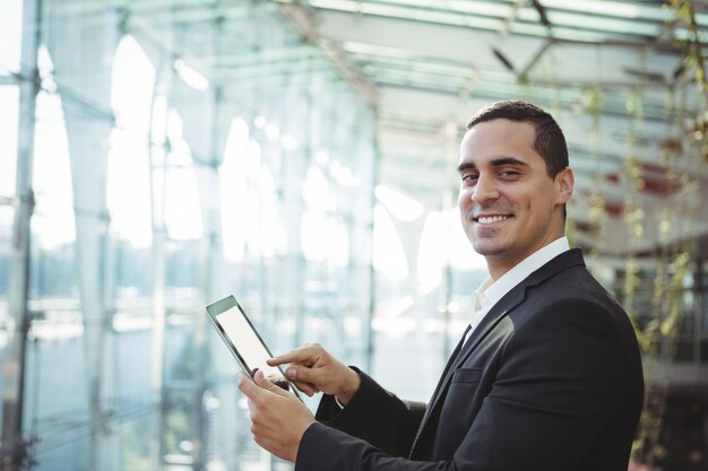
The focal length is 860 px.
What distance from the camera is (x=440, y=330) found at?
17.4 meters

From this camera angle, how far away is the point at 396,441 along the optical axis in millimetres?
1742

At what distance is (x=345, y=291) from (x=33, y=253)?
8696 millimetres

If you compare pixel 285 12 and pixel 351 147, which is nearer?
pixel 285 12

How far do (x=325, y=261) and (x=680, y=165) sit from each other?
5.01 meters

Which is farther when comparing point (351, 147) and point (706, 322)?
point (706, 322)

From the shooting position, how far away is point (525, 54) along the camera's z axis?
8.49 meters

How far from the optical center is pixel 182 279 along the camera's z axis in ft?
21.0

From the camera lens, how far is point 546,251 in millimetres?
1452

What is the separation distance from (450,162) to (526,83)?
9487 millimetres

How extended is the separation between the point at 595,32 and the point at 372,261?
7405 millimetres

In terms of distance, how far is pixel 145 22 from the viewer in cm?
568

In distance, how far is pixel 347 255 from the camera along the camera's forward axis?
1287 centimetres

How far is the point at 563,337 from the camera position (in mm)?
1231

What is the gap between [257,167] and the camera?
8109 mm

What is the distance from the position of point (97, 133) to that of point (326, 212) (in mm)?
6409

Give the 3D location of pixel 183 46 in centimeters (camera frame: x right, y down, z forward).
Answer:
(-126, -140, 632)

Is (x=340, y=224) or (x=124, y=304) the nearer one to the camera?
(x=124, y=304)

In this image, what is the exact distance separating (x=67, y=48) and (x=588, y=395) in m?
4.03

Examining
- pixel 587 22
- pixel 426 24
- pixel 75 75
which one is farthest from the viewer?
pixel 426 24

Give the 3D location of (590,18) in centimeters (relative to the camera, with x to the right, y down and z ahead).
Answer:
(206, -189, 744)

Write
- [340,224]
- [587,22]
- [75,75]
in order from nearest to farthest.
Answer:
[75,75], [587,22], [340,224]

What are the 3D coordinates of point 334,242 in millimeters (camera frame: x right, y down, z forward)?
(-276, 94, 11906)
